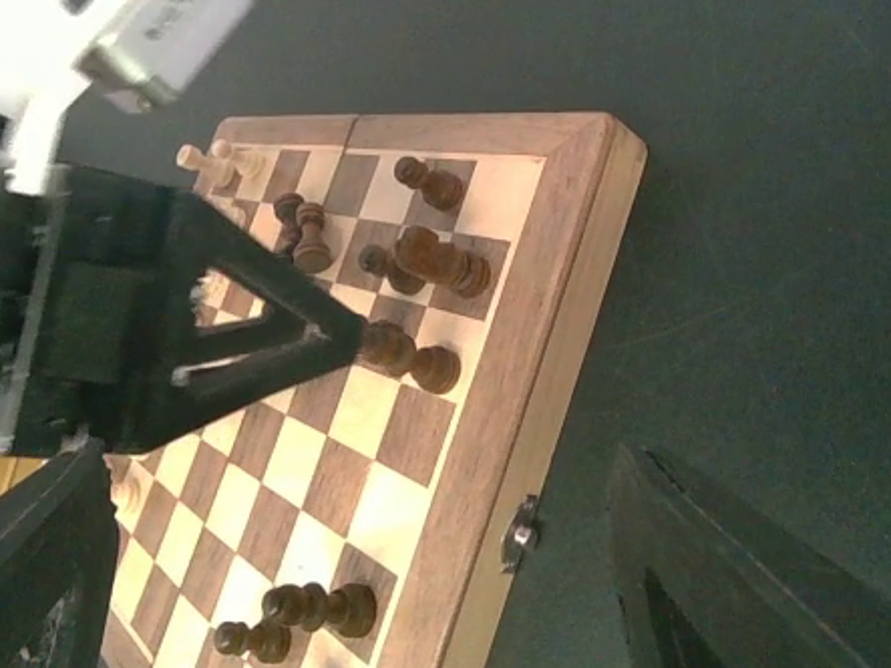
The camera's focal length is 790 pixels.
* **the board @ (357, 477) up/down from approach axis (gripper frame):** down: 6 inches
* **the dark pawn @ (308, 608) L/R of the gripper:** left
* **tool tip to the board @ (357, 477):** 8 inches
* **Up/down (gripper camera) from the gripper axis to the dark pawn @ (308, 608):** down
